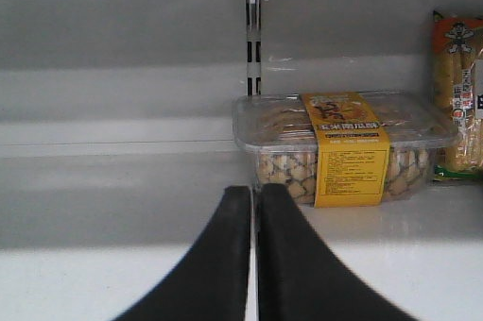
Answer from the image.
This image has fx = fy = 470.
The yellow label measures 7.0 cm across.
From the lens, the snack bag seen at [481, 76] is about 55.8 cm away.
